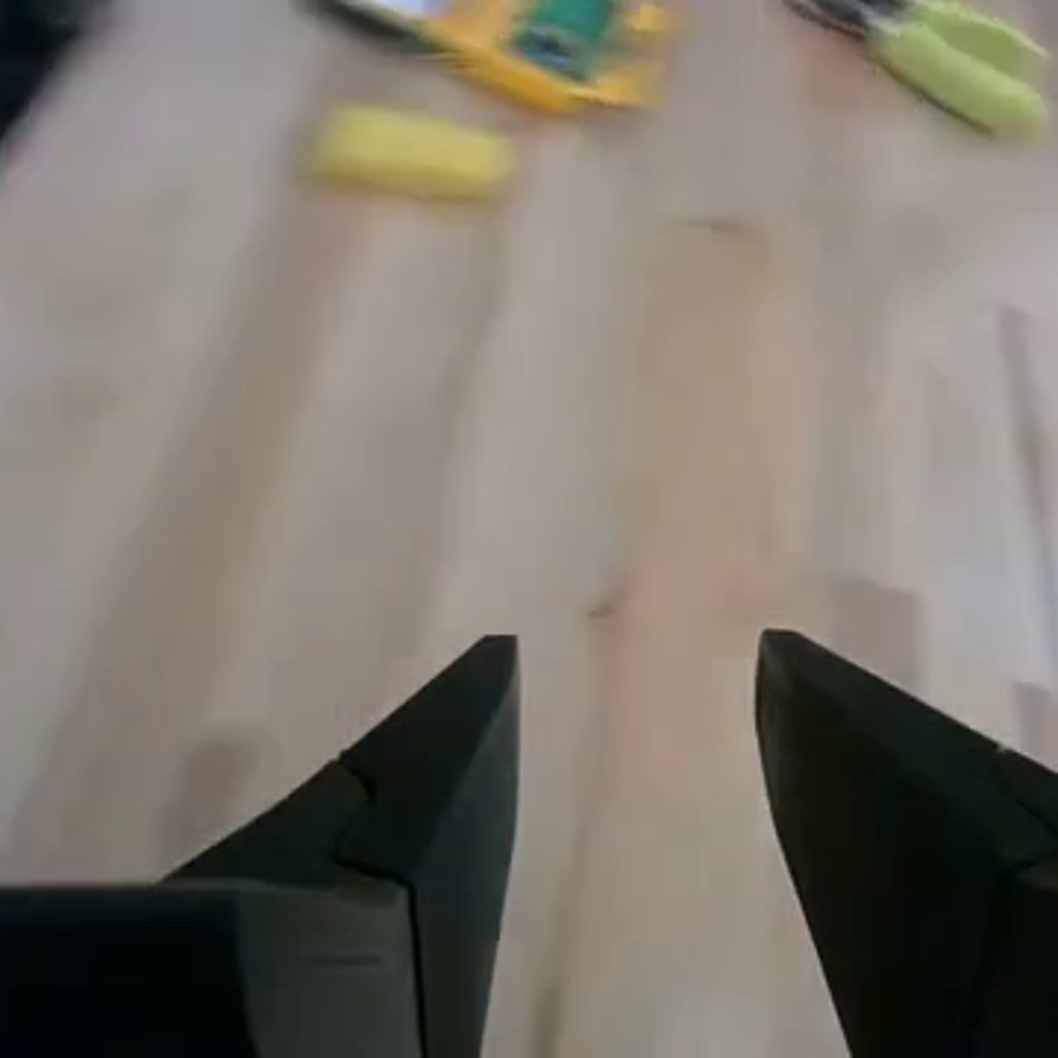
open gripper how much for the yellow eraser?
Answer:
approximately 0.9 in
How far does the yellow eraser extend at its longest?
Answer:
approximately 2.3 in
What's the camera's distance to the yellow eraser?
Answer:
approximately 11.2 in
